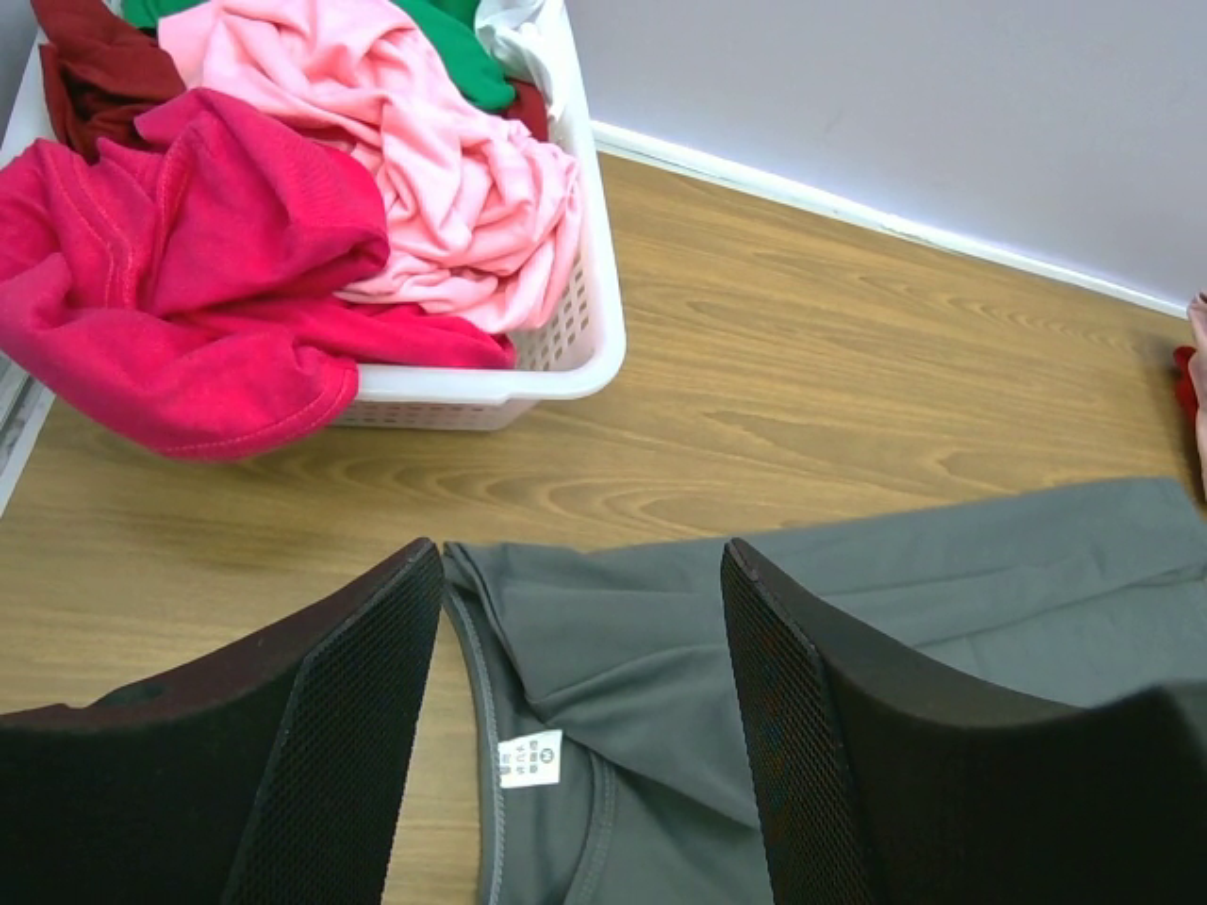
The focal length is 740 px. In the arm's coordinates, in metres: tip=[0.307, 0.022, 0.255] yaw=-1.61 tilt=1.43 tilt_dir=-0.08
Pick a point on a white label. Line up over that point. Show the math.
White label: pixel (530, 758)
Spot straight below the gripper: (438, 755)
Error right in the image ≈ 0.043 m
Error up in the image ≈ 0.001 m
Image right, in the arm's axes = (cos(yaw), sin(yaw)) = (cos(-1.61), sin(-1.61)) = (-0.039, -0.999)
Image up, in the arm's axes = (-sin(yaw), cos(yaw)) = (0.999, -0.039)
Move = error right * image right + error up * image up = 0.043 * (-0.039, -0.999) + 0.001 * (0.999, -0.039) = (-0.001, -0.043) m
New position = tip + move = (0.307, 0.022) + (-0.001, -0.043) = (0.306, -0.021) m
Length of the move = sqrt((-0.001)^2 + (-0.043)^2) = 0.043 m
Already lined up (within 0.02 m)? 0.043 >= 0.02, so no
